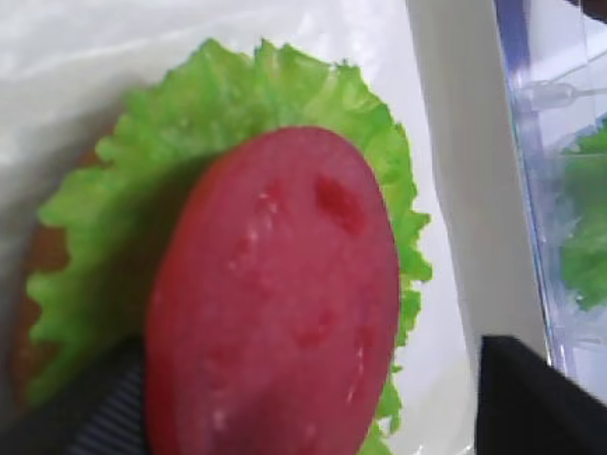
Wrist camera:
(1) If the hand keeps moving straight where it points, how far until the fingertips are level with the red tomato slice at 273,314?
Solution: approx. 0.5 inches
